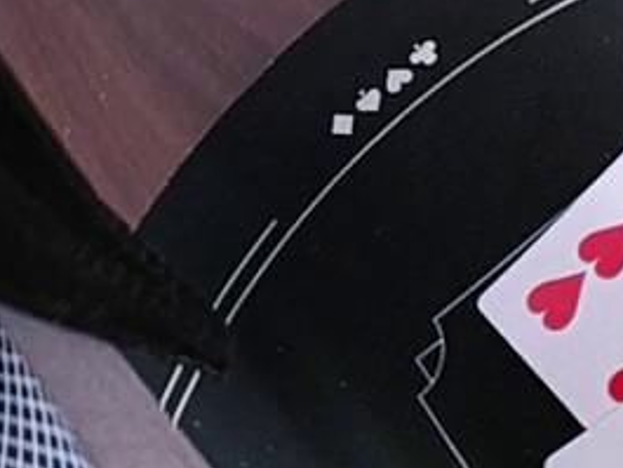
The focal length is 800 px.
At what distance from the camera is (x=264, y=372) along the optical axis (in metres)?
0.216

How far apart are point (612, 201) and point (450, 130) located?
0.169ft

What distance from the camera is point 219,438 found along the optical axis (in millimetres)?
214

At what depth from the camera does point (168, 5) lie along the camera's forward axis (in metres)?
0.301

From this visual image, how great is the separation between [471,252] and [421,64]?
0.062 meters

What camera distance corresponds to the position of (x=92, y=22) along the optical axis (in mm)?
323

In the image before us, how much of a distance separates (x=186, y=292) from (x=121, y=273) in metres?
0.018

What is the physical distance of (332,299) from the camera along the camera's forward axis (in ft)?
0.706

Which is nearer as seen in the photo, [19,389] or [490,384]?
[19,389]

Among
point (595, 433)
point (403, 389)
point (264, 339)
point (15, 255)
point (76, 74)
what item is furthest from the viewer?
point (76, 74)

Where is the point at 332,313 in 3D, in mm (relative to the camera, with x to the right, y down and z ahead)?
(6, 21, 213)

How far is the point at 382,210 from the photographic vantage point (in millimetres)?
218

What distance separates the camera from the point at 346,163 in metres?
0.230

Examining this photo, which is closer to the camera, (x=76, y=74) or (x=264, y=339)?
(x=264, y=339)

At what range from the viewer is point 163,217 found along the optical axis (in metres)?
0.255

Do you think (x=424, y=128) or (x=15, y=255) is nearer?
(x=15, y=255)

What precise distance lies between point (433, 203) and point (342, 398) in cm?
5.6

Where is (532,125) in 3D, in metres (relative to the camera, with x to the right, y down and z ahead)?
(0.059, -0.028, 0.206)

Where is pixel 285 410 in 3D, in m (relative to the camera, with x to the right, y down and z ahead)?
(-0.006, 0.047, 0.209)

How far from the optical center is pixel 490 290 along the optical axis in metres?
0.195

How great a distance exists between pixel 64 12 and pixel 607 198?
0.828 ft

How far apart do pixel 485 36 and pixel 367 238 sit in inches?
2.70

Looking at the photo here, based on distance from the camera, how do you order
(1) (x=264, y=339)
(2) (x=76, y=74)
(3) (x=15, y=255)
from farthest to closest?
(2) (x=76, y=74) > (1) (x=264, y=339) > (3) (x=15, y=255)
